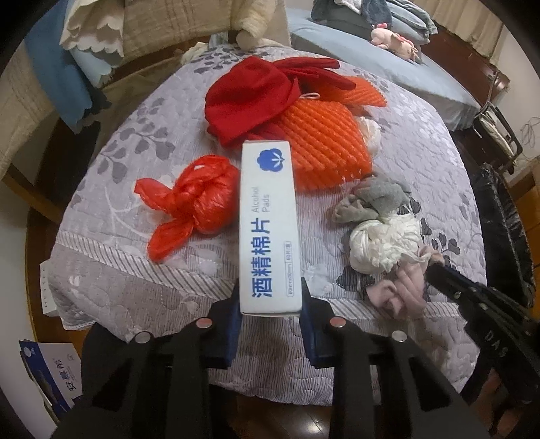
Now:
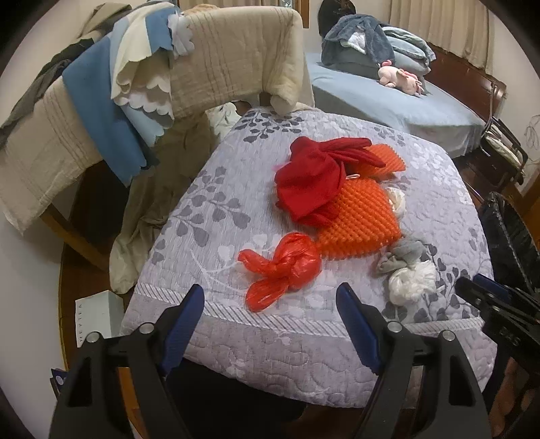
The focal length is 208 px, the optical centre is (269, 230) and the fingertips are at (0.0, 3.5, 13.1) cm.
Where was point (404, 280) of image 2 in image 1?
[372, 237]
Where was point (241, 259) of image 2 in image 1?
[138, 190]
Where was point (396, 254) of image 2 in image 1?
[363, 198]
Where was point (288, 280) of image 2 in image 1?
[192, 220]
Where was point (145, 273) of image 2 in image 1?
[64, 219]
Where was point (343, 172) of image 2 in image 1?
[296, 88]
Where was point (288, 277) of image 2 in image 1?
[192, 214]
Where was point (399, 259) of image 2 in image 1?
[367, 206]
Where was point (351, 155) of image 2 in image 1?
[309, 72]
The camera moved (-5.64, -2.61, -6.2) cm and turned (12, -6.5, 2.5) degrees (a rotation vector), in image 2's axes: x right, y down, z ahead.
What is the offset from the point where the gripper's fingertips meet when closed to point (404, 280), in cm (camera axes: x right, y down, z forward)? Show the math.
In image 1: (372, 237)
Lens distortion: too large to triangulate
Estimated depth ≈ 19.2 cm
Right of the camera ≈ 15.1 cm
Down from the camera ≈ 5.7 cm
Offset = (right, down, depth) - fingertips = (15.1, 5.7, 19.2) - (0.0, 3.5, 13.1) = (15.1, 2.2, 6.1) cm
Between the fingers? no
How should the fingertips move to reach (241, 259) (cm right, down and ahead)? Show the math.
In image 1: (138, 190)
Lens distortion: too large to triangulate
Estimated depth ≈ 20.8 cm
Right of the camera = (x - centre x) * depth / focal length = (241 - 269) * 20.8 / 208 = -2.8 cm
Down from the camera = (y - centre y) * depth / focal length = (259 - 230) * 20.8 / 208 = 2.9 cm
Offset = (right, down, depth) - fingertips = (-2.8, 2.9, 20.8) - (0.0, 3.5, 13.1) = (-2.8, -0.6, 7.7) cm
Between the fingers? no
